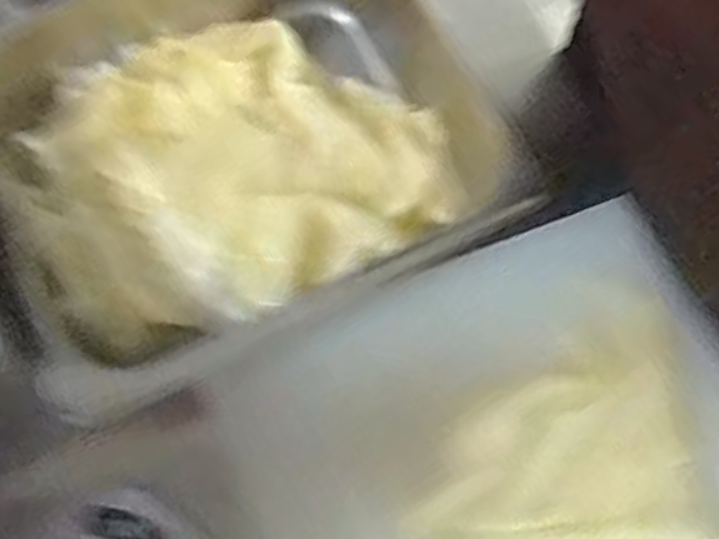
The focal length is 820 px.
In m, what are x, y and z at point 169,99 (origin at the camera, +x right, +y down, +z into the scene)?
(-0.134, -0.119, 0.571)

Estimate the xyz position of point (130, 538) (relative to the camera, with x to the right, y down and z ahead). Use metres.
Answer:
(-0.148, 0.174, 0.529)

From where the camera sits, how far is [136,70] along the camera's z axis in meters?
0.581

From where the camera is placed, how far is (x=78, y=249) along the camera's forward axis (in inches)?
20.82

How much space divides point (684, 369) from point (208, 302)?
1.095 feet

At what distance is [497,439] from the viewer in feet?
1.799

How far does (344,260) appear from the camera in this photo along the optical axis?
55.2 cm

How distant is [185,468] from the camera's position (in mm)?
557

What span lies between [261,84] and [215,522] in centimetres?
30.8

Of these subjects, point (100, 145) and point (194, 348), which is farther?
point (100, 145)

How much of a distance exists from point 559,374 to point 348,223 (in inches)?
6.97

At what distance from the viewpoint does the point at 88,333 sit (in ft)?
1.728

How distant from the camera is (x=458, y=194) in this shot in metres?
0.597

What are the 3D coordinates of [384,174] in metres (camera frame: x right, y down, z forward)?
(0.017, -0.067, 0.577)

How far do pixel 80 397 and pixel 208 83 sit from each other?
0.241m

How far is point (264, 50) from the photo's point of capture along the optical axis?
60.4cm

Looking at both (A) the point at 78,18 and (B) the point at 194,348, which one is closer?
(B) the point at 194,348

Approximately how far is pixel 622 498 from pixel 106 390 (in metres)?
0.340

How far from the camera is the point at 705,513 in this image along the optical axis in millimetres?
555

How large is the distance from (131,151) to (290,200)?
0.112 meters
